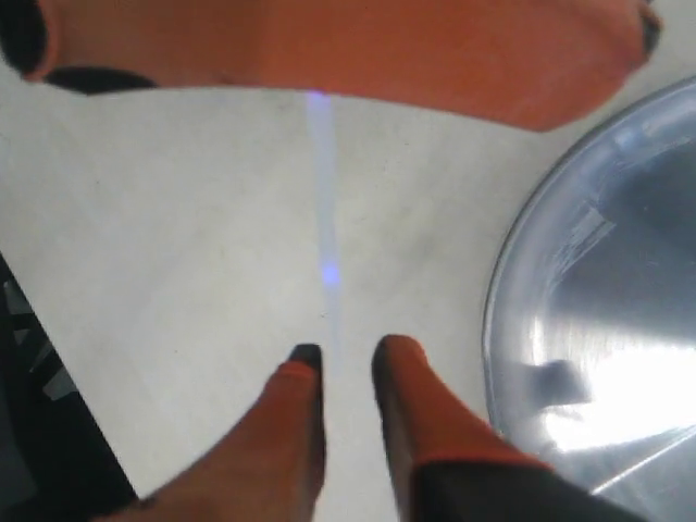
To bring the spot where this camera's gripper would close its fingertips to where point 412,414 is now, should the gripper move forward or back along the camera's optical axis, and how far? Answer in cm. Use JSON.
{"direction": "back", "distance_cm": 3.6}

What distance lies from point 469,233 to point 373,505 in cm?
15.2

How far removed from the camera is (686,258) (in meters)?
0.248

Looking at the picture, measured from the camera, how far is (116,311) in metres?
0.366

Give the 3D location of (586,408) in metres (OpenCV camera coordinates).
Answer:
(0.112, 0.078, 0.253)

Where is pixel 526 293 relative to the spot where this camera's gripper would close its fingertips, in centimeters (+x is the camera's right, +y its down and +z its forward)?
(8.8, -0.8, 14.7)

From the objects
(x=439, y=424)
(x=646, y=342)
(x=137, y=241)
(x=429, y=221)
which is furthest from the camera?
(x=137, y=241)

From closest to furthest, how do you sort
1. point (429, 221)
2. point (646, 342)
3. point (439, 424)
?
point (439, 424) → point (646, 342) → point (429, 221)

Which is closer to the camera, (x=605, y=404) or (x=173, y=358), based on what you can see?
(x=605, y=404)

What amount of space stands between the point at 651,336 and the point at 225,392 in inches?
9.13

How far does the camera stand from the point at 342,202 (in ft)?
1.042

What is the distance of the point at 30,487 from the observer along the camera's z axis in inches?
15.42

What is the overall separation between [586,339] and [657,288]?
0.039 m

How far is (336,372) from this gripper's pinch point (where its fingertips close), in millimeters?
187

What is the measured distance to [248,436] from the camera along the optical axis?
0.261 ft

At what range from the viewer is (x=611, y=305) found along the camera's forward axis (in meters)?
0.255

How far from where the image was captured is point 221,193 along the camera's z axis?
13.77 inches

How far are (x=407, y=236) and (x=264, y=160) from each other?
10.7 centimetres

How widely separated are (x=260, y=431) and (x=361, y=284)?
0.226m

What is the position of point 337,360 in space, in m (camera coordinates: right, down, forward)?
(-0.005, 0.068, 0.303)

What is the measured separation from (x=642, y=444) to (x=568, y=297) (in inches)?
2.81

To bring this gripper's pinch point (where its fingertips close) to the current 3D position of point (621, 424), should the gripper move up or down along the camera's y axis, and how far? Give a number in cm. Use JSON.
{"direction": "down", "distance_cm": 5.0}

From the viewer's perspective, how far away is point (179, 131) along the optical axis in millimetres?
370

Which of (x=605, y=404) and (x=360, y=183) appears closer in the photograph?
(x=605, y=404)

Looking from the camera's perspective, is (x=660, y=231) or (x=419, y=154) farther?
(x=419, y=154)

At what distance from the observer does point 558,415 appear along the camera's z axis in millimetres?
256

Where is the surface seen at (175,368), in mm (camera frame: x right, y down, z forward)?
(-108, 80, 341)
